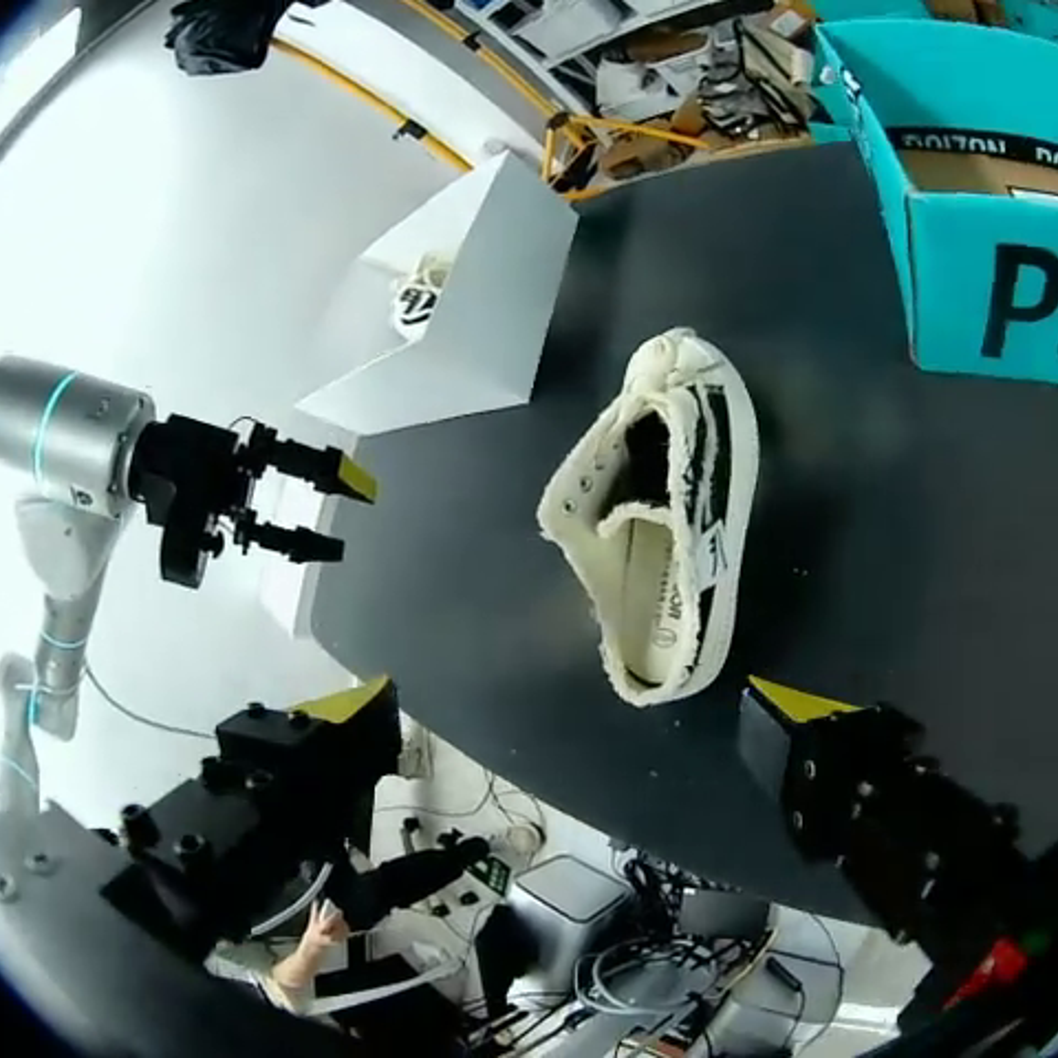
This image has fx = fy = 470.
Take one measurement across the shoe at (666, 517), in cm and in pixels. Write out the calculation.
Actual size ≈ 13.2 cm
Edges: (543, 498), (745, 530)
Size in pixels = √((745 - 543)² + (530 - 498)²) = 205 px
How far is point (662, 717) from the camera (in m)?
0.30
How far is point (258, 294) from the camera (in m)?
1.05
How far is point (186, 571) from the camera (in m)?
0.22
